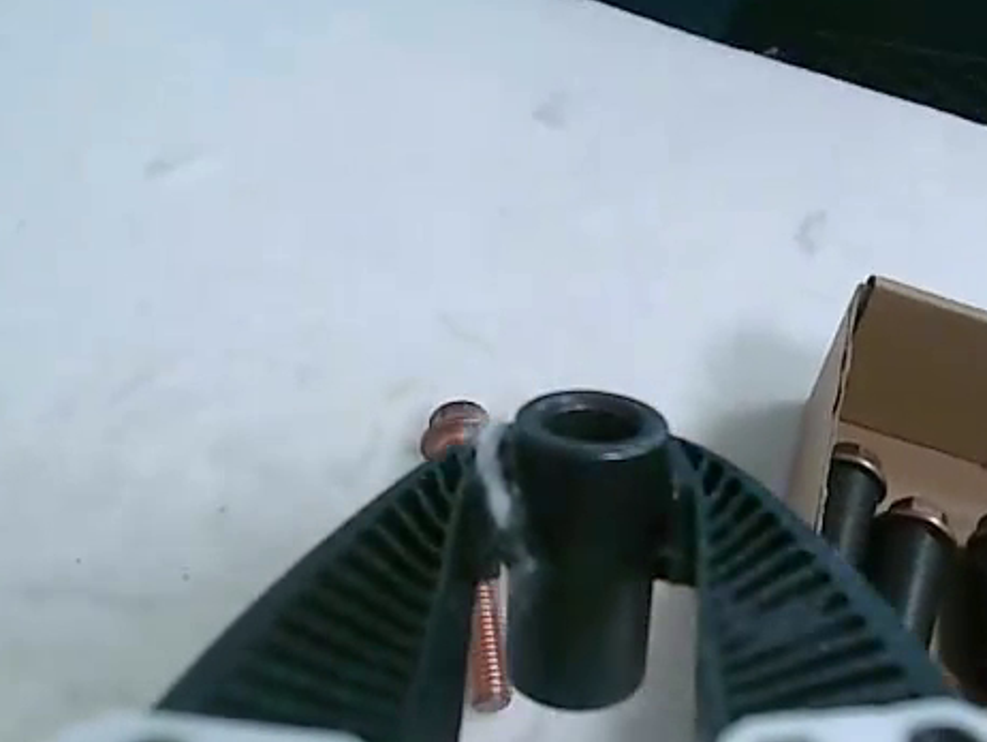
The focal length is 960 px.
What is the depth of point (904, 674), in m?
0.085
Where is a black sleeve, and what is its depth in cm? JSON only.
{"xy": [584, 548], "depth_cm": 11.9}
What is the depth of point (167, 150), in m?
0.294
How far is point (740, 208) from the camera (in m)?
0.332
